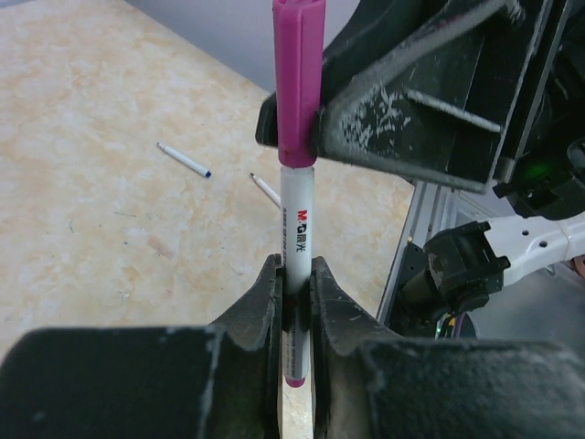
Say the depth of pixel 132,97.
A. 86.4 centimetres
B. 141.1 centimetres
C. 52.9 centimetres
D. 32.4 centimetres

C

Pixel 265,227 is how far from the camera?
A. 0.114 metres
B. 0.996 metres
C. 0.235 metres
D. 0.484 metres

D

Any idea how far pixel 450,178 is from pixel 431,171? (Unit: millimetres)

9 millimetres

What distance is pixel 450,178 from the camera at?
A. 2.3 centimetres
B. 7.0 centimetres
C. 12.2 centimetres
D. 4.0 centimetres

C

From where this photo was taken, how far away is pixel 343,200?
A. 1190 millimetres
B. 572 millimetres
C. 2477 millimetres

B

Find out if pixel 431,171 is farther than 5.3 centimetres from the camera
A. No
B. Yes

B

